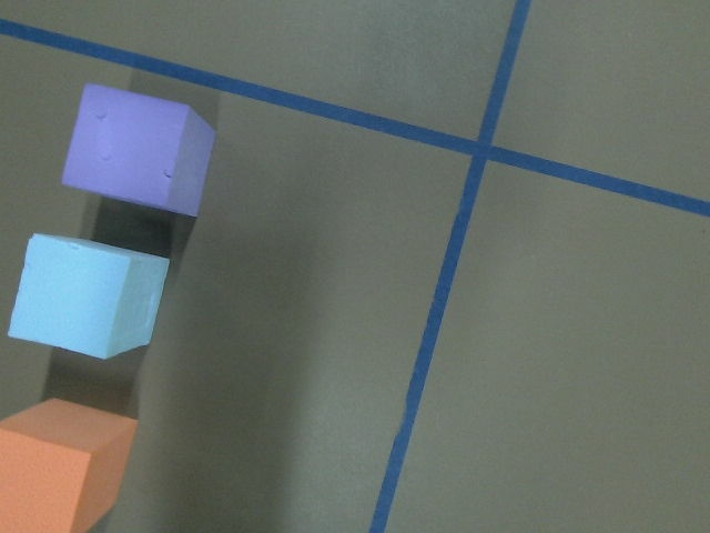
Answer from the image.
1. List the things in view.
Three blocks and crossing blue lines
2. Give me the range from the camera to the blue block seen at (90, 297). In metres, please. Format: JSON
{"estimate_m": 0.283}
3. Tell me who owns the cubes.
I can't tell who owns them from the photo.
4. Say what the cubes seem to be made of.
They look like they could be foam or plastic.
